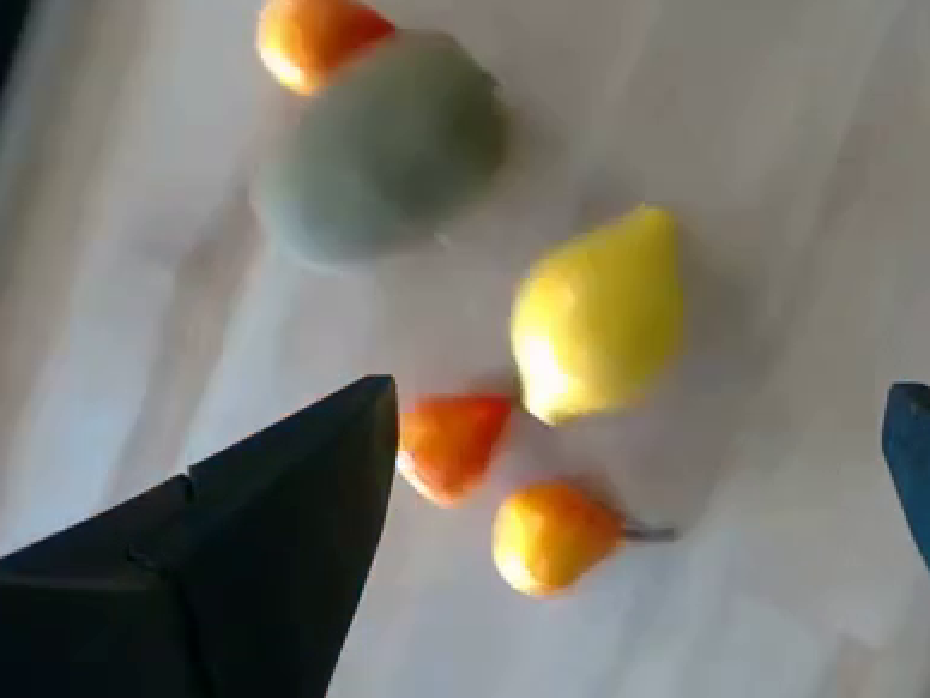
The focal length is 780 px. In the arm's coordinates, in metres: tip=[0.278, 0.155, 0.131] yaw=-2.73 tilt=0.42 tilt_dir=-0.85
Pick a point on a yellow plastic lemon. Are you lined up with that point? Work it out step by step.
Yellow plastic lemon: at (598, 310)
Where the gripper would land: (664, 380)
Gap right in the image ≈ -0.015 m
Gap up in the image ≈ 0.020 m
Image right, in the arm's axes = (cos(yaw), sin(yaw)) = (cos(-2.73), sin(-2.73)) = (-0.916, -0.400)
Image up, in the arm's axes = (-sin(yaw), cos(yaw)) = (0.400, -0.916)
Move = gap right × image right + gap up × image up = -0.015 × (-0.916, -0.400) + 0.020 × (0.400, -0.916) = (0.022, -0.012) m
New position = tip + move = (0.278, 0.155) + (0.022, -0.012) = (0.300, 0.143) m
Distance to move = √(0.022² + (-0.012)²) = 0.025 m
Lined up (within 0.02 m)? 0.025 ≥ 0.02, so no
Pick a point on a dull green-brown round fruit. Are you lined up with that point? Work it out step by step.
Dull green-brown round fruit: at (379, 181)
Where the gripper would land: (664, 380)
Gap right in the image ≈ -0.068 m
Gap up in the image ≈ 0.052 m
Image right, in the arm's axes = (cos(yaw), sin(yaw)) = (cos(-2.73), sin(-2.73)) = (-0.916, -0.400)
Image up, in the arm's axes = (-sin(yaw), cos(yaw)) = (0.400, -0.916)
Move = gap right × image right + gap up × image up = -0.068 × (-0.916, -0.400) + 0.052 × (0.400, -0.916) = (0.083, -0.020) m
New position = tip + move = (0.278, 0.155) + (0.083, -0.020) = (0.361, 0.135) m
Distance to move = √(0.083² + (-0.020)²) = 0.085 m
Lined up (within 0.02 m)? 0.085 ≥ 0.02, so no
